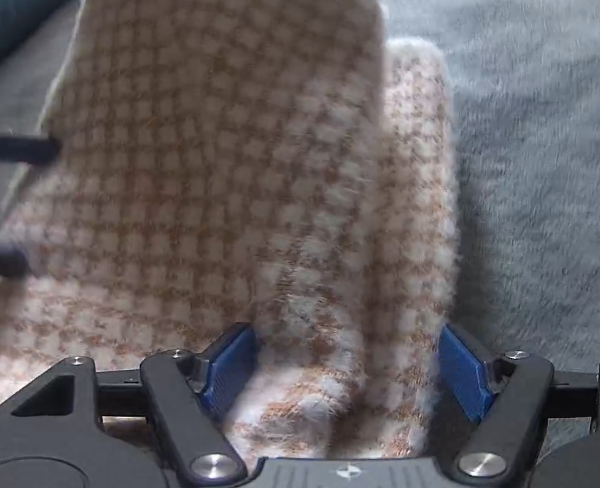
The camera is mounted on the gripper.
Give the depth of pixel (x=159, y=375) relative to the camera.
Roughly 3.5 inches from the viewpoint.

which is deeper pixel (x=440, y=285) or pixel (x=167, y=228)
The more distant is pixel (x=167, y=228).

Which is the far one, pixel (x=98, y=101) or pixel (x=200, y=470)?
Pixel (x=98, y=101) sits farther back.

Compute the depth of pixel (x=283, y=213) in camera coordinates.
6.4 inches, roughly.

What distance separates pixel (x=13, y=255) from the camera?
Pixel (x=13, y=255) sits about 7.2 inches away.

